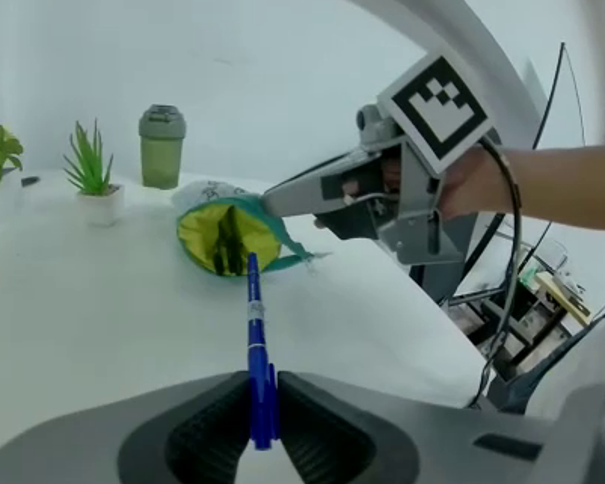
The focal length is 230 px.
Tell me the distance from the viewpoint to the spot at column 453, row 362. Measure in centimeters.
Roughly 23.5 centimeters.
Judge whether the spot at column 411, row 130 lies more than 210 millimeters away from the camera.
Nope.
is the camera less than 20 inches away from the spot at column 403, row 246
Yep.
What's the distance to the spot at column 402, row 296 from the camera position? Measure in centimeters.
The depth is 32.2 centimeters.
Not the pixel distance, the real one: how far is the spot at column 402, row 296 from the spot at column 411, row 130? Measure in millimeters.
About 249 millimeters, straight-line.
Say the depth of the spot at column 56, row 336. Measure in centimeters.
It's 10.5 centimeters away.
